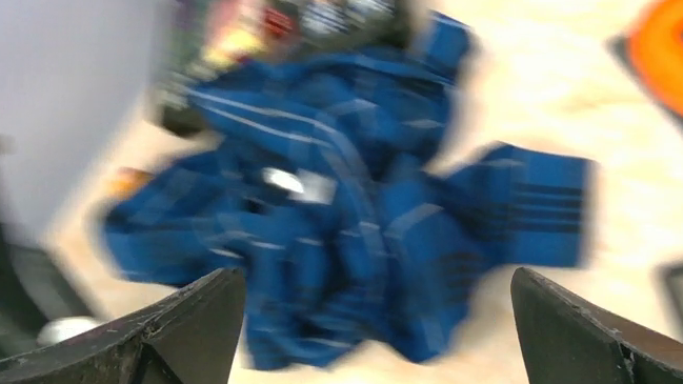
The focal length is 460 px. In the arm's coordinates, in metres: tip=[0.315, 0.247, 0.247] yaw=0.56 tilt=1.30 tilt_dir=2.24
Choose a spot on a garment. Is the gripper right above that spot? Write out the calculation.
Garment: pixel (361, 242)
Where the gripper would land: (492, 354)
Gap right in the picture ≈ -0.082 m
Gap up in the picture ≈ 0.081 m
Picture right, in the arm's axes = (cos(yaw), sin(yaw)) = (cos(0.56), sin(0.56)) = (0.847, 0.531)
Picture up, in the arm's axes = (-sin(yaw), cos(yaw)) = (-0.531, 0.847)
Move = gap right · picture right + gap up · picture up = -0.082 · (0.847, 0.531) + 0.081 · (-0.531, 0.847) = (-0.112, 0.025) m
Goal = tip + move = (0.315, 0.247) + (-0.112, 0.025) = (0.203, 0.272) m
Length of the move = √((-0.112)² + 0.025²) = 0.115 m
Lined up (within 0.02 m)? 0.115 ≥ 0.02, so no
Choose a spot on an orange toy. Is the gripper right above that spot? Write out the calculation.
Orange toy: pixel (661, 63)
Where the gripper would land: (492, 354)
Gap right in the picture ≈ 0.158 m
Gap up in the picture ≈ 0.208 m
Picture right, in the arm's axes = (cos(yaw), sin(yaw)) = (cos(0.56), sin(0.56)) = (0.847, 0.531)
Picture up, in the arm's axes = (-sin(yaw), cos(yaw)) = (-0.531, 0.847)
Move = gap right · picture right + gap up · picture up = 0.158 · (0.847, 0.531) + 0.208 · (-0.531, 0.847) = (0.023, 0.260) m
Goal = tip + move = (0.315, 0.247) + (0.023, 0.260) = (0.338, 0.507) m
Length of the move = √(0.023² + 0.260²) = 0.261 m
Lined up (within 0.02 m)? 0.261 ≥ 0.02, so no
